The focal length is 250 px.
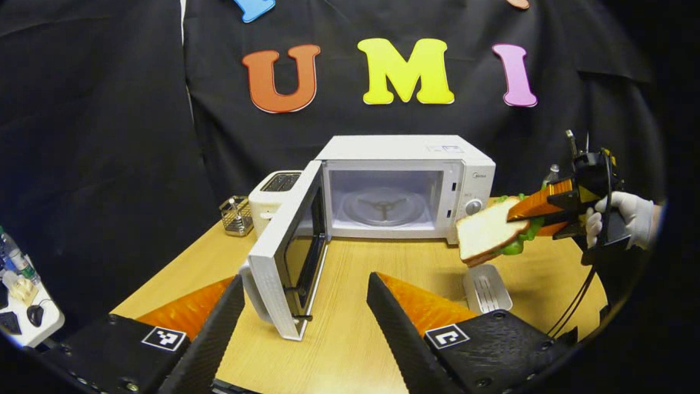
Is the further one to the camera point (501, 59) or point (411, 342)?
point (501, 59)

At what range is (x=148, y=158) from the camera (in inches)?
26.62

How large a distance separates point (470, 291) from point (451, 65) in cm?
85.9

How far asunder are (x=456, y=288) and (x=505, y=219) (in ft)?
0.71

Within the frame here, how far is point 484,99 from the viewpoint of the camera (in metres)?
0.79

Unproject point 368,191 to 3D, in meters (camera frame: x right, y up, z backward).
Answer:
(0.057, 0.020, -0.766)

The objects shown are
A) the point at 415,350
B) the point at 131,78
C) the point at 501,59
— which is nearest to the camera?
the point at 415,350

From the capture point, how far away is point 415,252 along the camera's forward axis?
58.1 cm

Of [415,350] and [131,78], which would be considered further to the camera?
[131,78]

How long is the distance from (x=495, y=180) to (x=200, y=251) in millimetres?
1090

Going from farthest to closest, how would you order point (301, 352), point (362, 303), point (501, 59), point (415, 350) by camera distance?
point (501, 59), point (362, 303), point (301, 352), point (415, 350)

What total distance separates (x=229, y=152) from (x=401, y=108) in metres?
0.72

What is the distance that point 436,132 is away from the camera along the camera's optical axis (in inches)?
34.87

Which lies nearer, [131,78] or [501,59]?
[131,78]

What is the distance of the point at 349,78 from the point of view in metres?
0.82

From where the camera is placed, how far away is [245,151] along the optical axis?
90.5 cm

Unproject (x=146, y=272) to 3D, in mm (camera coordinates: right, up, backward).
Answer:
(-821, -391, -721)

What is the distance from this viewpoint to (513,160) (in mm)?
856

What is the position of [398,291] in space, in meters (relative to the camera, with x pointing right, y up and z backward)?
(0.029, -0.061, -0.131)

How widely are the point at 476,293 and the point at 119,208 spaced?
1100 mm

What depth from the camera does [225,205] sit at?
643 millimetres

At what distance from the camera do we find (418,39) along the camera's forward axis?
734 millimetres

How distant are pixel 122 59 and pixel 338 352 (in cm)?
114.9
